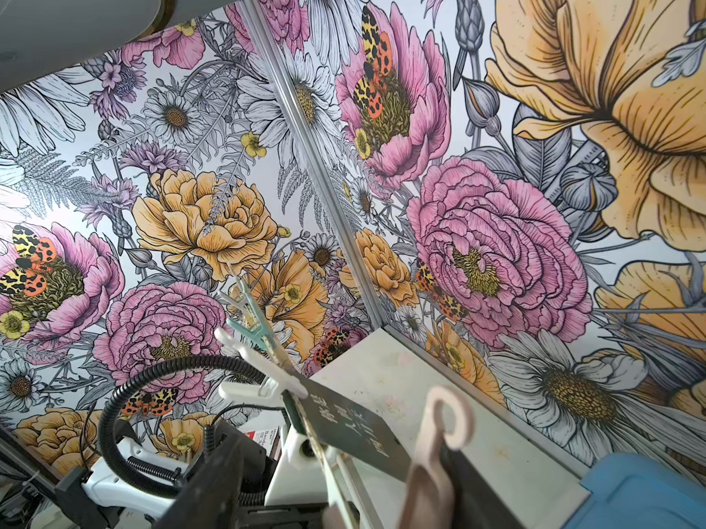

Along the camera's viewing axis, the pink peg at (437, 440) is 6cm out.
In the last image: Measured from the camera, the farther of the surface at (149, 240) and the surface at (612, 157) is the surface at (149, 240).
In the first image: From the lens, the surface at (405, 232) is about 67cm away.
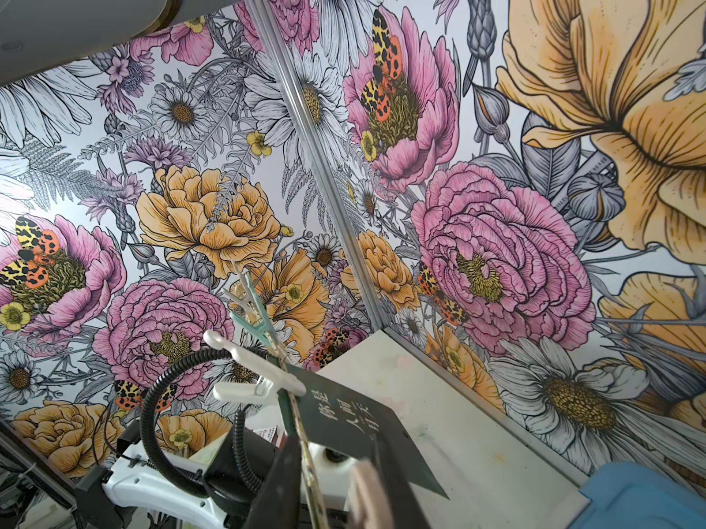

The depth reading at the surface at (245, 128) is 77cm.
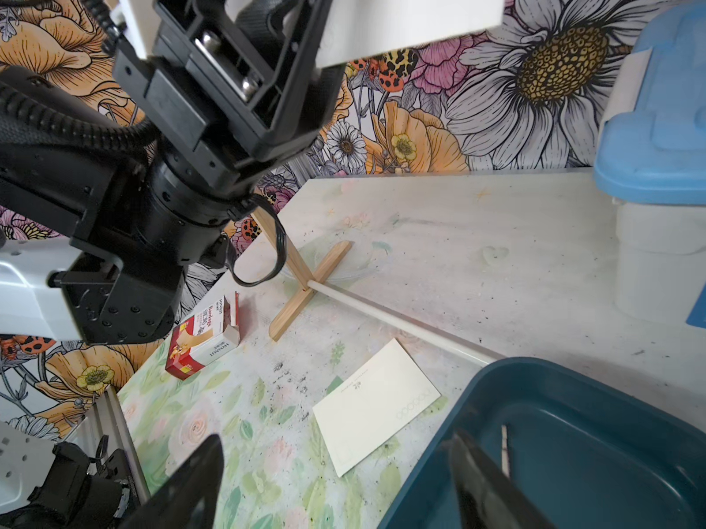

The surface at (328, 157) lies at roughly 82cm from the camera.
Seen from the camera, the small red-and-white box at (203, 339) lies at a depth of 52cm.
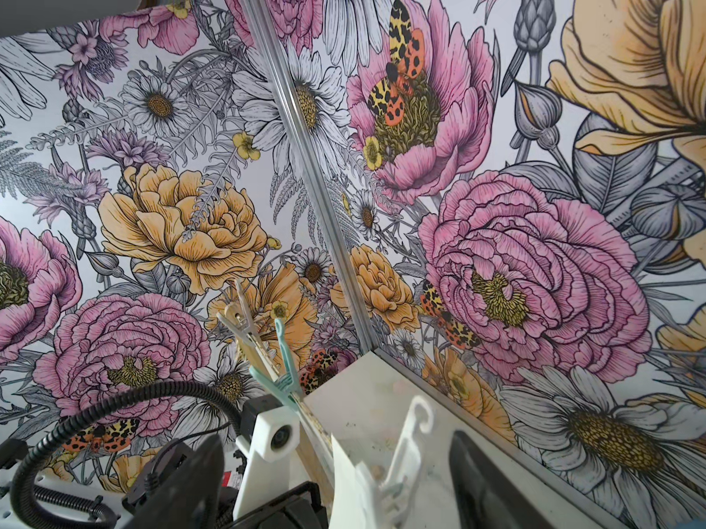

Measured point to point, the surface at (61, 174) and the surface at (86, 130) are 9cm apart.
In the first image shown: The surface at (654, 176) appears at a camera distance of 28cm.
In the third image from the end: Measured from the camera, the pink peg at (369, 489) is 8cm away.
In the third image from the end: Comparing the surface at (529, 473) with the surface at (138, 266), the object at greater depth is the surface at (138, 266).
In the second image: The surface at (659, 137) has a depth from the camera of 27cm.
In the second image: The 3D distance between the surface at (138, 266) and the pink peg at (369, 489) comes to 84cm.
